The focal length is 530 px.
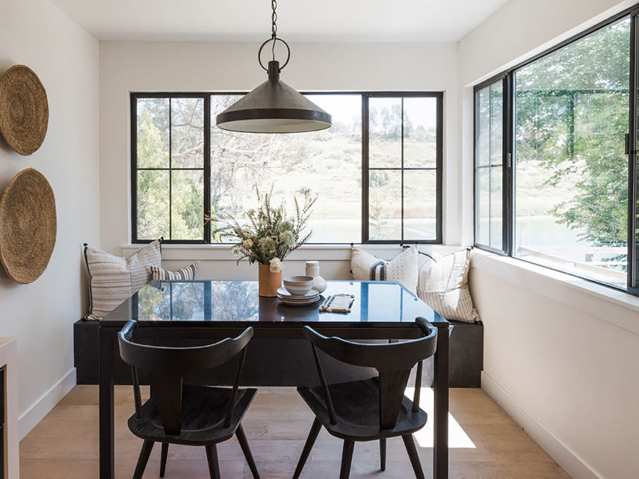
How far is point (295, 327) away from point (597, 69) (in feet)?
6.16

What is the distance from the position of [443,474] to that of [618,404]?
2.67ft

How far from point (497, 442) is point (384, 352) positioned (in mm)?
1538

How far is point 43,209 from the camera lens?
9.90ft

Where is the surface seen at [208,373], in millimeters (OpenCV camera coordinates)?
(-654, 789, 3087)

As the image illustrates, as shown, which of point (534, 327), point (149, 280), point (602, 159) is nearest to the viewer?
point (602, 159)

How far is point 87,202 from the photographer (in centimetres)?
382

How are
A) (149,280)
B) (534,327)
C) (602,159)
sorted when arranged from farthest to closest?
1. (149,280)
2. (534,327)
3. (602,159)

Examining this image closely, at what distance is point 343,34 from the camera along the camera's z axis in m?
3.90

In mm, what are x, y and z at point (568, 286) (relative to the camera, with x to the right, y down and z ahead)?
(1215, 231, 2593)

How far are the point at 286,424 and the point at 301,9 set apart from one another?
258 cm

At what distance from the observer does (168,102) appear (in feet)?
13.6

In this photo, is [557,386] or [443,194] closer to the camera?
[557,386]

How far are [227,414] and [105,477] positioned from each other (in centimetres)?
70

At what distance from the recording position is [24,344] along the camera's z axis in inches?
116

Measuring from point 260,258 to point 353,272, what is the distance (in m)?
1.59

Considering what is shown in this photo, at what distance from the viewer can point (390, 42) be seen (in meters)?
4.10

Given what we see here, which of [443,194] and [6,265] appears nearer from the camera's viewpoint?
[6,265]

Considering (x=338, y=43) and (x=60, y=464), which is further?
(x=338, y=43)

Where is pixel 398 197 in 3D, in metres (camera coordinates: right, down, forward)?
(0.64, -0.34, 4.26)

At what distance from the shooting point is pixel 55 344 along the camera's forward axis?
11.1 ft

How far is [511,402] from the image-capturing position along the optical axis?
327 centimetres

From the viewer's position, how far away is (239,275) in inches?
165
